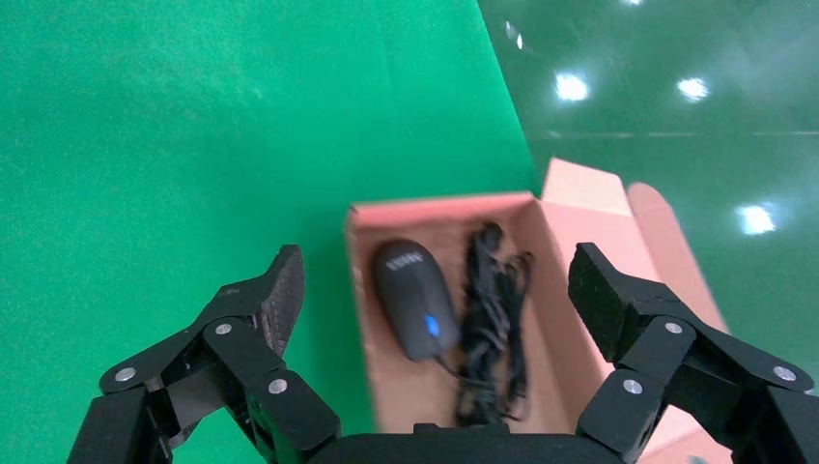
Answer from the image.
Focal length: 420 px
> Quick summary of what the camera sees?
An open cardboard box holding a black wired computer mouse and its bundled cable sits on a green surface, with black gripper fingers on either side.
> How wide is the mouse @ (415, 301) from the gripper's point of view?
5.3 cm
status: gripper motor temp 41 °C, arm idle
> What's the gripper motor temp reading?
The gripper motor temp is 41 °C.
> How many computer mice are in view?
Just one
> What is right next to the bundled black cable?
A black computer mouse is next to the cable.
